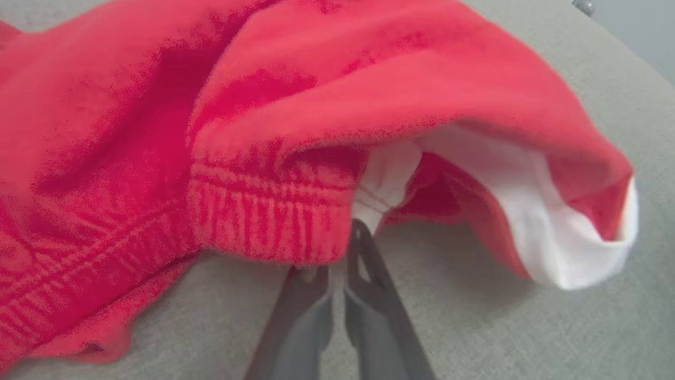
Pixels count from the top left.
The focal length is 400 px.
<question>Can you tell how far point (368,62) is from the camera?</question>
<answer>10.7 centimeters</answer>
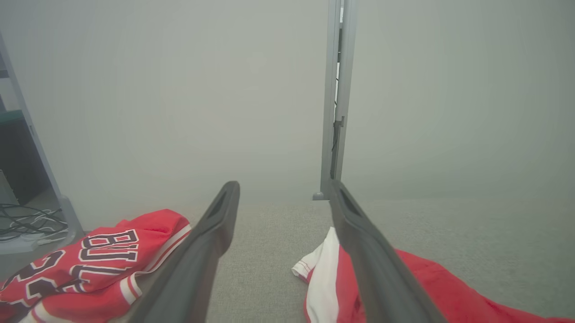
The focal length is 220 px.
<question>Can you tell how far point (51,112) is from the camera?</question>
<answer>66.2 centimeters</answer>
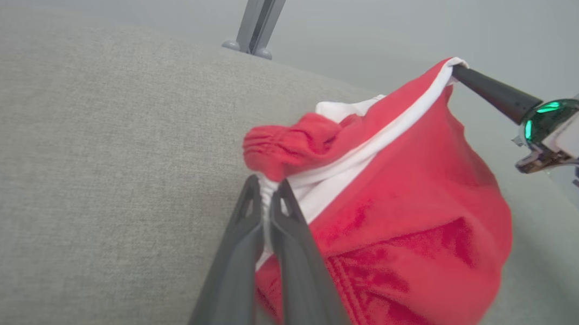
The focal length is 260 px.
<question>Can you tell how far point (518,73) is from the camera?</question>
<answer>76.3 centimeters</answer>
